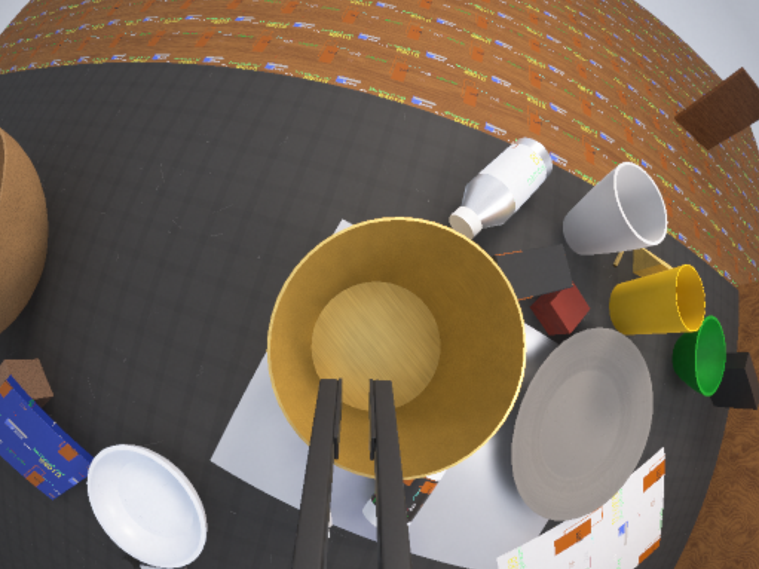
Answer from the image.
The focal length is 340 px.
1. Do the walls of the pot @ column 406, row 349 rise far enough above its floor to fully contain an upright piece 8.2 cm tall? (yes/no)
Yes.
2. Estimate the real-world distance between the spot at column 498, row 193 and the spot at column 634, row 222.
~17.8 cm.
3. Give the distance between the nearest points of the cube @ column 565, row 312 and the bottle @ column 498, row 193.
~8.7 cm.
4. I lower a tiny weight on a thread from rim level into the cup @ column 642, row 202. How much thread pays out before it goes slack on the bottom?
~10.2 cm.
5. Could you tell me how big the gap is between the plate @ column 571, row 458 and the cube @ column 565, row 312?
~0.8 cm.
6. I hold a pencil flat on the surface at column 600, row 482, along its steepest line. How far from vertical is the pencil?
~66 degrees.
